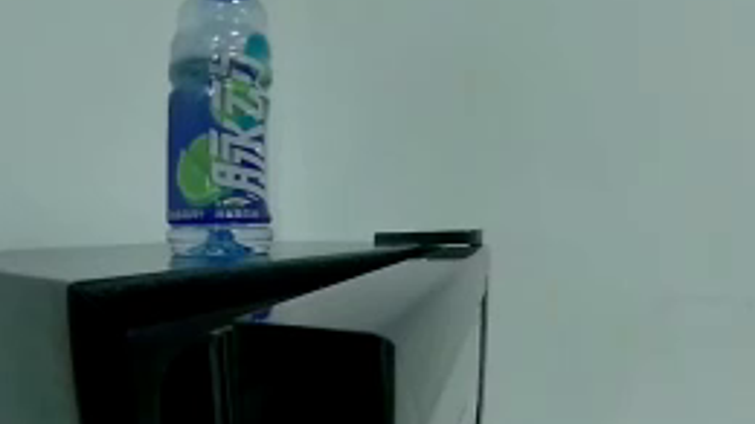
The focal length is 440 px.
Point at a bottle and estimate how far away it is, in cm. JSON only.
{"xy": [219, 71], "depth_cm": 25.7}
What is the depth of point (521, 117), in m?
0.742
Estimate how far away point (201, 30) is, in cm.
26.1
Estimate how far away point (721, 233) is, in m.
0.627
